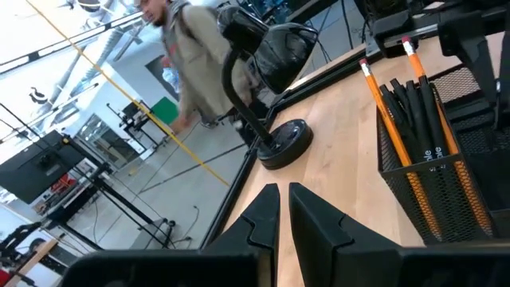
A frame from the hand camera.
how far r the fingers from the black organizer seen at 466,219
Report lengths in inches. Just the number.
7.2
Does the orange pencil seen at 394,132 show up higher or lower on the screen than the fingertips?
higher
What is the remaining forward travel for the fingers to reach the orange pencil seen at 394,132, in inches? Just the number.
4.8
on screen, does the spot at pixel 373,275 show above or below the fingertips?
below
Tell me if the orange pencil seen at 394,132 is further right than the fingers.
yes
